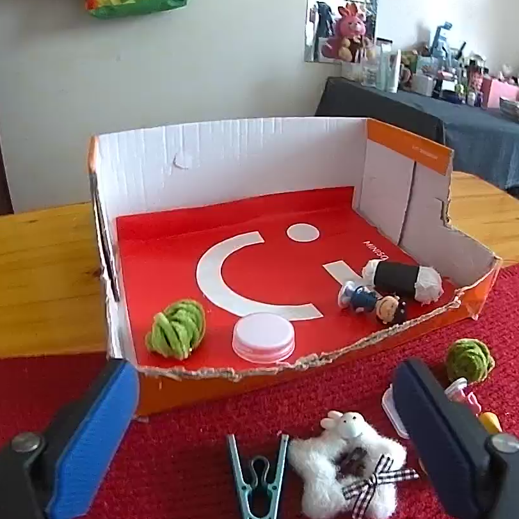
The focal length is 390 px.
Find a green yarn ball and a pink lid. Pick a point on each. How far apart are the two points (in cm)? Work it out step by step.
Green yarn ball: pixel (176, 329), depth: about 22.4 cm
Pink lid: pixel (264, 337), depth: about 23.9 cm
Difference across the image: about 5.2 cm
Depth difference = 23.9 - 22.4 = 1.5 cm
Straight-line distance = sqrt(difference across the image^2 + depth difference^2) = sqrt(5.2^2 + 1.5^2) = 5.4 cm
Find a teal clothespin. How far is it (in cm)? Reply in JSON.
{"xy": [258, 484], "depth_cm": 16.5}
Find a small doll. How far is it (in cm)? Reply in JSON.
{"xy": [383, 307], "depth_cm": 26.2}
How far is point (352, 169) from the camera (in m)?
0.415
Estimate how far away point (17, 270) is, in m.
0.327
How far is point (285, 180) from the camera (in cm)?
39.7
